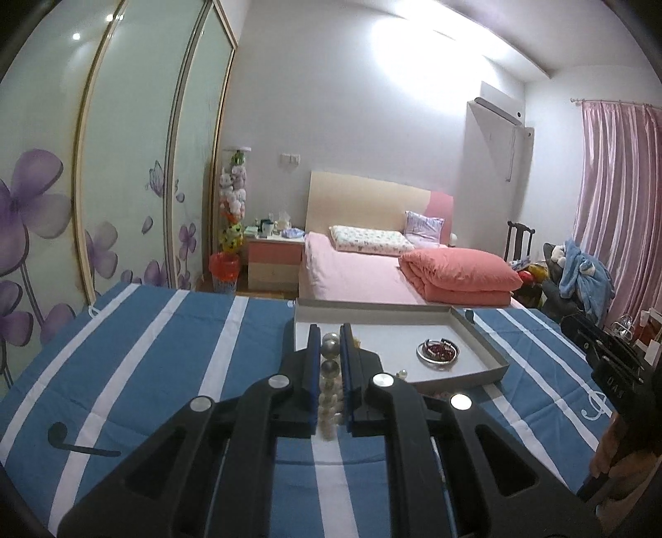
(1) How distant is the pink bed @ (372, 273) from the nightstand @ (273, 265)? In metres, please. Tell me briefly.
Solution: I'd say 0.85m.
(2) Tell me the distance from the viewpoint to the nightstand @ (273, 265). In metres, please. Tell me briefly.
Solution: It's 2.01m away.
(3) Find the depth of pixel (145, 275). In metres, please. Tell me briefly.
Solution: Pixel (145, 275) sits about 1.10m away.
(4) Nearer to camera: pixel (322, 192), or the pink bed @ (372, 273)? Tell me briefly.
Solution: Looks like the pink bed @ (372, 273).
